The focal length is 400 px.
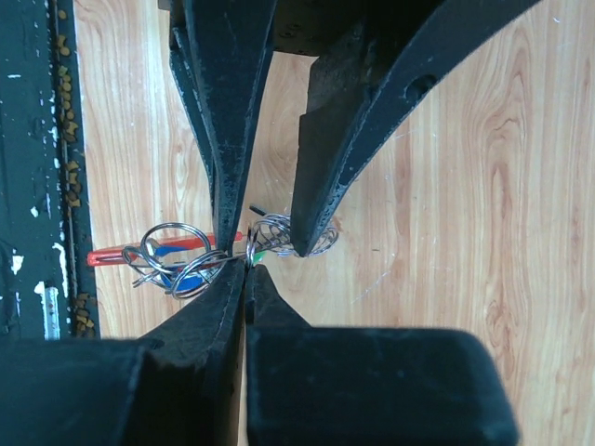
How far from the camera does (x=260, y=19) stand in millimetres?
85

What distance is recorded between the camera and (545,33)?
0.371 meters

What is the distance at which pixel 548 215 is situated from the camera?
0.394 metres

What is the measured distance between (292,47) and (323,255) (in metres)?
0.224

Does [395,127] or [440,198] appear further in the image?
[440,198]

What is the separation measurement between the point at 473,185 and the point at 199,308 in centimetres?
33.7

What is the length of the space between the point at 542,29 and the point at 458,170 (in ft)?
0.474

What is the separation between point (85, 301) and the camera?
324 mm

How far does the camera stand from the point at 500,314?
0.397 meters

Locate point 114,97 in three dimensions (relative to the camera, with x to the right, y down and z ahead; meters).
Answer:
(-0.144, -0.099, 0.301)

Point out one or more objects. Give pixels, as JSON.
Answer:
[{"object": "blue tag", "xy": [187, 281]}, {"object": "green tag", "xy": [259, 255]}]

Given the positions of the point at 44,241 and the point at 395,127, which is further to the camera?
the point at 44,241

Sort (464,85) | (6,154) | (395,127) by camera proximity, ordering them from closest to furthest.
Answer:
(395,127), (6,154), (464,85)

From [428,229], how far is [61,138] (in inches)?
12.67

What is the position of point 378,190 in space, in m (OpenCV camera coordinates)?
(0.070, -0.028, 0.356)

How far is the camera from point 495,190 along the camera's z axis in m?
0.380

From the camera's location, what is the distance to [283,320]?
0.290 feet

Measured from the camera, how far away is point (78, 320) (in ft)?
1.065
